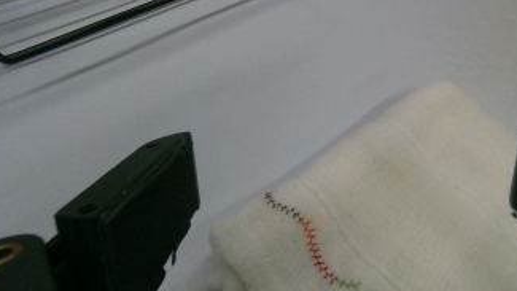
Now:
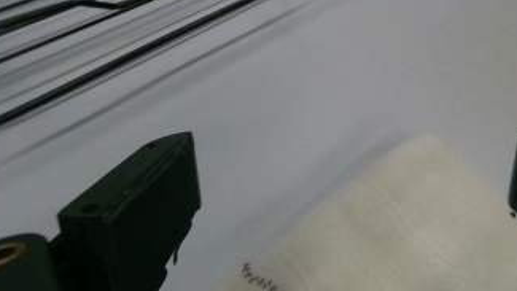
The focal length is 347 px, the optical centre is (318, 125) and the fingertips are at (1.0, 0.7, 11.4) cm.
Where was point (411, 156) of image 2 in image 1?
[429, 99]
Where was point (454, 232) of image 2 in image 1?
[474, 169]
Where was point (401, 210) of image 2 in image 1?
[422, 147]
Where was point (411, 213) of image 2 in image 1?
[431, 150]
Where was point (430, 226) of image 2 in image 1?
[450, 162]
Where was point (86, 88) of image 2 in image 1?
[102, 34]
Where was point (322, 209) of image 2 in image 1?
[342, 146]
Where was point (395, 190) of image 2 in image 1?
[415, 128]
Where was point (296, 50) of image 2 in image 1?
[309, 11]
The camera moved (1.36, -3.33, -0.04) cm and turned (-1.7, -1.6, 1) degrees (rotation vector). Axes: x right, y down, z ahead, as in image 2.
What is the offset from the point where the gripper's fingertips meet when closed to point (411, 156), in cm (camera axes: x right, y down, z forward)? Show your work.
In image 1: (429, 99)
Lens distortion: small
Corrected for the turn = (429, 99) rotated by (1.7, 1.6, -1) degrees = (440, 86)
Disparity in y = 86 - 156 = -70 px
Pixels from centre = 86 - 125 = -39 px
Depth = (focal length * move down - pixels from centre * move ahead) / disparity = (347 * (-3.33) - (-39) * (-0.04)) / (-70) = (-1155.51 - 1.56) / (-70) = -1157.07 / (-70) = 16.5 cm
Right of the camera = (x - centre x) * depth / focal length = (411 - 318) * 16.5 / 347 = 4.4 cm
Down from the camera = (y - centre y) * depth / focal length = (156 - 125) * 16.5 / 347 = 1.5 cm
From the fingertips = (right, down, depth) - fingertips = (4.4, 1.5, 16.5) - (1.0, 0.7, 11.4) = (3.4, 0.8, 5.1) cm
Between the fingers? no
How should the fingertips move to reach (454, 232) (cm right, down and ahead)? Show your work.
In image 1: (474, 169)
Lens distortion: small
Corrected for the turn = (474, 169) rotated by (1.7, 1.6, -1) degrees = (486, 156)
Disparity in y = 156 - 232 = -76 px
Pixels from centre = 156 - 125 = 31 px
Depth = (focal length * move down - pixels from centre * move ahead) / disparity = (347 * (-3.33) - 31 * (-0.04)) / (-76) = (-1155.51 - (-1.24)) / (-76) = -1154.27 / (-76) = 15.2 cm
Right of the camera = (x - centre x) * depth / focal length = (454 - 318) * 15.2 / 347 = 6.0 cm
Down from the camera = (y - centre y) * depth / focal length = (232 - 125) * 15.2 / 347 = 4.7 cm
From the fingertips = (right, down, depth) - fingertips = (6.0, 4.7, 15.2) - (1.0, 0.7, 11.4) = (5.0, 4.0, 3.8) cm
Between the fingers? no
